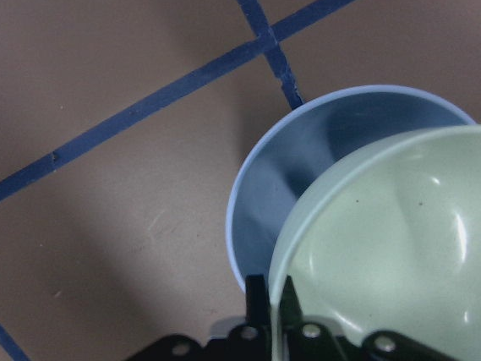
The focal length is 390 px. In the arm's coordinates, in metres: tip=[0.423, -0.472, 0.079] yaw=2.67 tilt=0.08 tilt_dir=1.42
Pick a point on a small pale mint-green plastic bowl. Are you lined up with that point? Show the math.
Small pale mint-green plastic bowl: pixel (392, 243)
Going straight down, the gripper lands at: (257, 241)
Offset right in the picture ≈ 0.064 m
Offset up in the picture ≈ 0.008 m
Picture right, in the arm's axes = (cos(yaw), sin(yaw)) = (cos(2.67), sin(2.67)) = (-0.891, 0.454)
Picture up, in the arm's axes = (-sin(yaw), cos(yaw)) = (-0.454, -0.891)
Move = offset right × picture right + offset up × picture up = 0.064 × (-0.891, 0.454) + 0.008 × (-0.454, -0.891) = (-0.061, 0.022) m
Target = tip + move = (0.423, -0.472) + (-0.061, 0.022) = (0.362, -0.450) m
Distance to move = √((-0.061)² + 0.022²) = 0.065 m
Lined up (within 0.02 m)? 0.065 ≥ 0.02, so no
